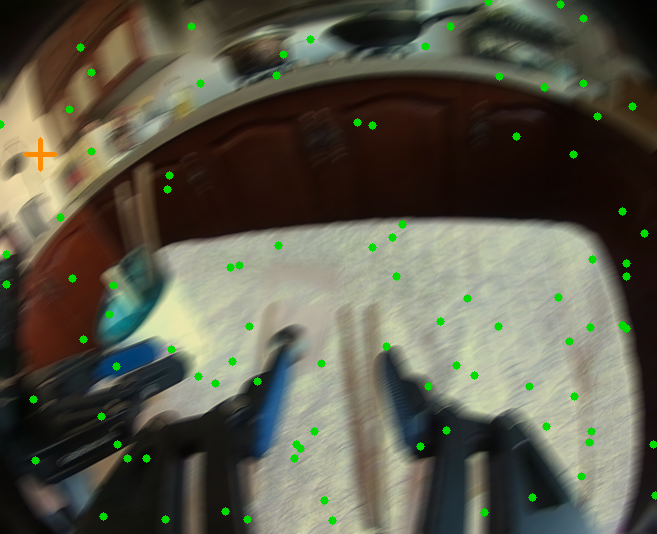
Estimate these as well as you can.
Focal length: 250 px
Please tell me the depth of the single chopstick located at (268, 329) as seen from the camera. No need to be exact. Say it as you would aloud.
twenty-nine centimetres
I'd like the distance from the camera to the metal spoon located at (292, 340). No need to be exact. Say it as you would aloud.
twenty-six centimetres
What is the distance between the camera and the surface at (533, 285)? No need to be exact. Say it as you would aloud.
twenty-three centimetres
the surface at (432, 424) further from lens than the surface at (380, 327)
no
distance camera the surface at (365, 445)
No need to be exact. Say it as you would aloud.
nineteen centimetres
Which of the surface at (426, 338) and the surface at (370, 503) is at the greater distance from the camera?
the surface at (426, 338)
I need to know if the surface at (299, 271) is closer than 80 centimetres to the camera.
yes
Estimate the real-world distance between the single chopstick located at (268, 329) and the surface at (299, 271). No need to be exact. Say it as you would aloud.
eight centimetres
